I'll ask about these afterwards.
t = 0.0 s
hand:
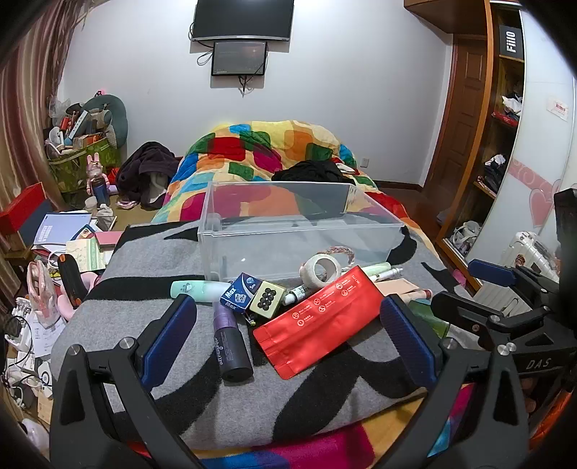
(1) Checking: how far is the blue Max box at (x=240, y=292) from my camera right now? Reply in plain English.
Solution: It's 21.3 cm away.
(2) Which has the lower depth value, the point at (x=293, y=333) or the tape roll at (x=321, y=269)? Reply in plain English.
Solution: The point at (x=293, y=333) is in front.
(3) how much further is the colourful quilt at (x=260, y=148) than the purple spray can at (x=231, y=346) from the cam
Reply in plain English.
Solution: 73.9 cm behind.
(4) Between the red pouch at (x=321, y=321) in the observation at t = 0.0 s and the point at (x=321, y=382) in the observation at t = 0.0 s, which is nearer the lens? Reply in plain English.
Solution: The point at (x=321, y=382) in the observation at t = 0.0 s is closest.
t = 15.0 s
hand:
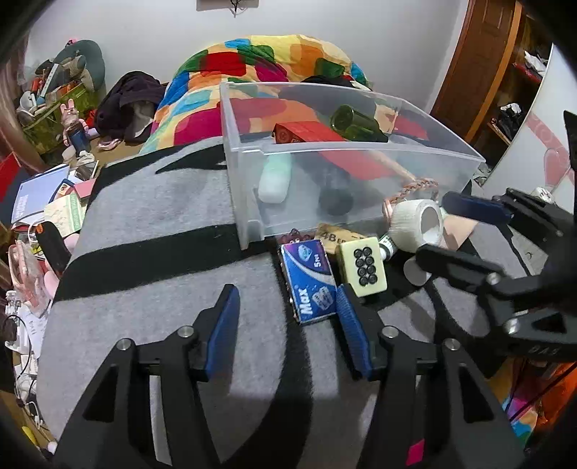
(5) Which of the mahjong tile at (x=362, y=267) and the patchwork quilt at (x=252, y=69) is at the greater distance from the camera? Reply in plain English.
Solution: The more distant is the patchwork quilt.
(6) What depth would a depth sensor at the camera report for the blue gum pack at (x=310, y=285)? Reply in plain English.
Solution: 12.5 cm, roughly.
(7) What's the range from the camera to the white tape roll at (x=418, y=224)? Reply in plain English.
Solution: Roughly 12.7 cm.
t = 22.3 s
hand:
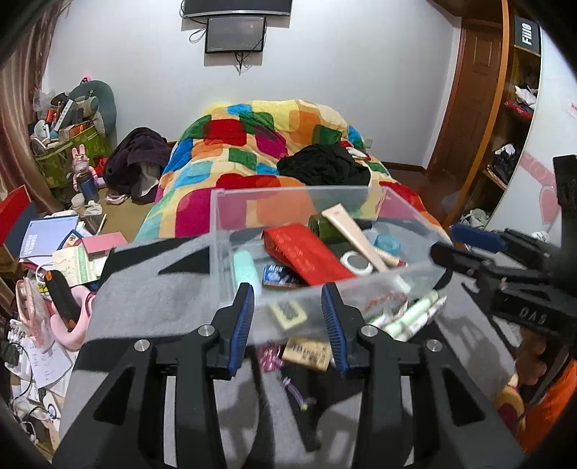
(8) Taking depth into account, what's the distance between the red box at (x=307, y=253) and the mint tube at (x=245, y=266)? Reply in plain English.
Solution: I'd say 6.9 cm.
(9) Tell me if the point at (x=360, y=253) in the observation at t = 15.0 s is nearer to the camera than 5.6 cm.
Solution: No
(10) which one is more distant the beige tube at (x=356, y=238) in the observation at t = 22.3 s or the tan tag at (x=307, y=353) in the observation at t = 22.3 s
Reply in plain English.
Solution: The beige tube is the more distant one.
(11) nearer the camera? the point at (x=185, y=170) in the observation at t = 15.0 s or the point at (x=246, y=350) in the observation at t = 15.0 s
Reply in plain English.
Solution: The point at (x=246, y=350) in the observation at t = 15.0 s is closest.
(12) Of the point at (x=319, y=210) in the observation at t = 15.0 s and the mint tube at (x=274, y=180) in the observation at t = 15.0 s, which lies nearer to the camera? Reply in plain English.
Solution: The mint tube at (x=274, y=180) in the observation at t = 15.0 s is closer.
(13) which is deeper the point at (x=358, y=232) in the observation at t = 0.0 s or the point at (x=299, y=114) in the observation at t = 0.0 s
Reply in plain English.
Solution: the point at (x=299, y=114) in the observation at t = 0.0 s
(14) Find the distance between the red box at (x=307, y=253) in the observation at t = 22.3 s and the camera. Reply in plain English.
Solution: It's roughly 24.2 cm from the lens.
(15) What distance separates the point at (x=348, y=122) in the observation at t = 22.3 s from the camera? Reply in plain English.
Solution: 174.2 cm or so.
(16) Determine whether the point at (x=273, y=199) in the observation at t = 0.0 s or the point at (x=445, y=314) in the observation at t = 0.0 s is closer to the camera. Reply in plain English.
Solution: The point at (x=445, y=314) in the observation at t = 0.0 s is closer to the camera.
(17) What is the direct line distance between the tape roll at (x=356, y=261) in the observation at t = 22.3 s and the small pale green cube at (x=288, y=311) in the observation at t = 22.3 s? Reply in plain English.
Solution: ~12.1 cm
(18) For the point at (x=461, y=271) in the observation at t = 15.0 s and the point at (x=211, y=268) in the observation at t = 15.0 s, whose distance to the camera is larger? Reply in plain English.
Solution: Probably the point at (x=211, y=268) in the observation at t = 15.0 s.
